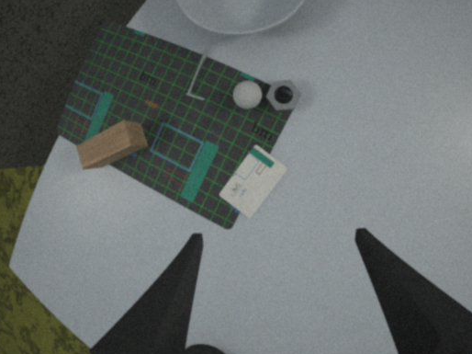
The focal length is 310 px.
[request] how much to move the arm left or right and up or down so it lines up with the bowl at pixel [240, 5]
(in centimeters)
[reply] Left: 3.2 cm; up: 17.6 cm
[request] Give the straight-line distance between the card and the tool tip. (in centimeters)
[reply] Around 27.3 cm
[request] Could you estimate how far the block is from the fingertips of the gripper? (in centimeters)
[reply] Around 31.9 cm
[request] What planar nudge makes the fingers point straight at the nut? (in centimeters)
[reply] Right: 3.0 cm; up: 5.5 cm
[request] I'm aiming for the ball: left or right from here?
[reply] Left
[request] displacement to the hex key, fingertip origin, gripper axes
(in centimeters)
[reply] Left: 9.2 cm; up: 6.9 cm; forward: 30.6 cm
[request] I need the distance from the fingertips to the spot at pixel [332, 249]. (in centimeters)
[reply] Around 29.6 cm
